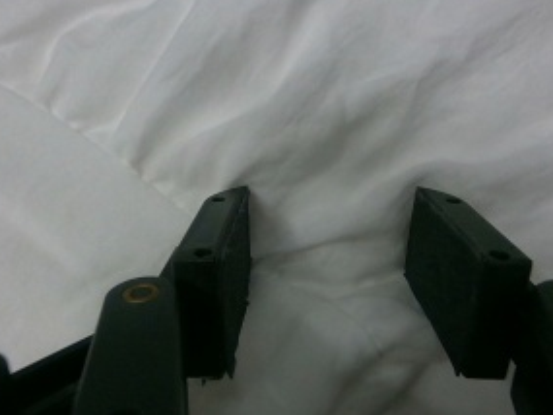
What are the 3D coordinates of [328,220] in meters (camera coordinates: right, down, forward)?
(0.014, 0.003, 0.113)

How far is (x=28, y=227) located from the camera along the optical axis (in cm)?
13.7

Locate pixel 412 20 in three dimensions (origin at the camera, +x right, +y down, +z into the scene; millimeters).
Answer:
(38, -53, 117)

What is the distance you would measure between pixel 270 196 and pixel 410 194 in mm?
38

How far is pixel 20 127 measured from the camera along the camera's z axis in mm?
151

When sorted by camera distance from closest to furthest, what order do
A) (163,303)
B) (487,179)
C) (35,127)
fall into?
(163,303) → (487,179) → (35,127)

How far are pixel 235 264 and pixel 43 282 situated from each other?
0.075 m

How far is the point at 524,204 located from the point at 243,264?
0.240 feet

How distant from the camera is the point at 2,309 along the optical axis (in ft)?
0.419

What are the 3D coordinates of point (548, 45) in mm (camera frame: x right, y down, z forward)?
(75, -45, 114)

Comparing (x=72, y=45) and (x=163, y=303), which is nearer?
(x=163, y=303)

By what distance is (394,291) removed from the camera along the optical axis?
0.111 metres

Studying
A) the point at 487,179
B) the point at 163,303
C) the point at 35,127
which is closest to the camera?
the point at 163,303

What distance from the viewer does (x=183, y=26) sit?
0.134 meters

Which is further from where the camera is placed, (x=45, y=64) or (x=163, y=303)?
(x=45, y=64)

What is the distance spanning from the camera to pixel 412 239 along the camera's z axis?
106 millimetres

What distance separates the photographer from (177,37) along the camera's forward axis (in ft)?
0.438

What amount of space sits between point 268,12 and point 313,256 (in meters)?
0.073

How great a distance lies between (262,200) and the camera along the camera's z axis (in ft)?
0.394

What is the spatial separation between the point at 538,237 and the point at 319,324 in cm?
6.0

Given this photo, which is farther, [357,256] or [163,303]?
[357,256]

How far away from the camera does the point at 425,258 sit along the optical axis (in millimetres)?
94

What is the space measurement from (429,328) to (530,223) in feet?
0.124
